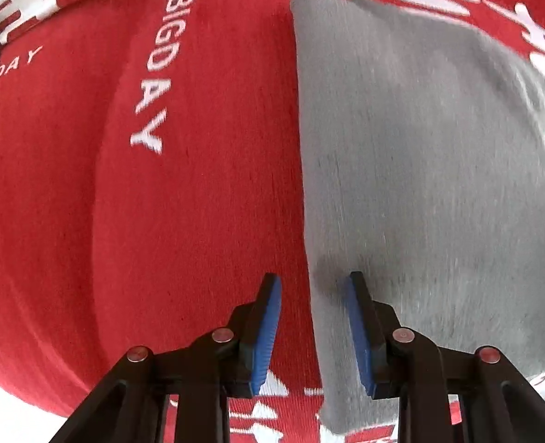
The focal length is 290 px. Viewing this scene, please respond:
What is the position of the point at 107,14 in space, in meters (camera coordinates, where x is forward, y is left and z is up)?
(0.223, 0.201, 0.227)

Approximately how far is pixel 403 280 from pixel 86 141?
0.26 meters

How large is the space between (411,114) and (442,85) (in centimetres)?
3.5

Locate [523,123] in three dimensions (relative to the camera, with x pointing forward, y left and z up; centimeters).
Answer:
(12.3, -16.0, 6.2)

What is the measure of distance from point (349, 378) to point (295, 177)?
0.12m

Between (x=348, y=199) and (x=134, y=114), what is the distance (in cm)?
18.1

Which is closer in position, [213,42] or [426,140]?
[426,140]

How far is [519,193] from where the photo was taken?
119 millimetres

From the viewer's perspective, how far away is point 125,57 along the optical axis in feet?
0.72

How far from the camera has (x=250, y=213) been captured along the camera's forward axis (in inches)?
6.78

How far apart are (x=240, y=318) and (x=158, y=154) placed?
0.14 m

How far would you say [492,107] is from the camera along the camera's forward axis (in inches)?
4.96

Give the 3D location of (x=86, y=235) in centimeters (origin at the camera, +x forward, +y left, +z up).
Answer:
(19.9, 15.3, -1.3)

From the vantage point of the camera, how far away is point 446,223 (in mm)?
120

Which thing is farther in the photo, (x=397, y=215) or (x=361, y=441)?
(x=361, y=441)

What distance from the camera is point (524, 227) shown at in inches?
4.65

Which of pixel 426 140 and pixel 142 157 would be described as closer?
pixel 426 140

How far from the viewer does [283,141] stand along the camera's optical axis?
0.576ft

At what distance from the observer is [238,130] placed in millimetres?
181

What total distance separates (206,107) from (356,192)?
12.5 cm

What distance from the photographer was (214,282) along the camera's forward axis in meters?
0.17
